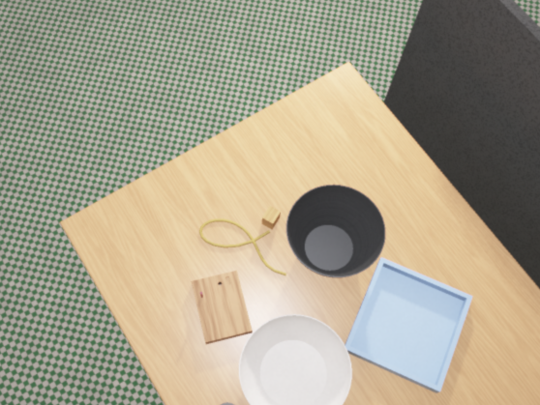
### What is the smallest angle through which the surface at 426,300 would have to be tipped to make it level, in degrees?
0 degrees

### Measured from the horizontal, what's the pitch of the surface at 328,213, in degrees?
63 degrees

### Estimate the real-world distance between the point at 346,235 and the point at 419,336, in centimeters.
22 centimeters

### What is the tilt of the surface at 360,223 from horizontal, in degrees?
65 degrees

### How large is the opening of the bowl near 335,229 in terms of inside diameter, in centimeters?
16 centimeters

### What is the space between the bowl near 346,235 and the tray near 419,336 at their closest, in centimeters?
3 centimeters

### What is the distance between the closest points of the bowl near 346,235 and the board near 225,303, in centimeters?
11 centimeters

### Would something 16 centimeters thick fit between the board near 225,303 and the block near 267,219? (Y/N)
N

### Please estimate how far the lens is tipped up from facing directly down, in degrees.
24 degrees

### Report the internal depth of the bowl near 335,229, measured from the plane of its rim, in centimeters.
9 centimeters

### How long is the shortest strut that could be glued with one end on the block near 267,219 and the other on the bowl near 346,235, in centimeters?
4 centimeters

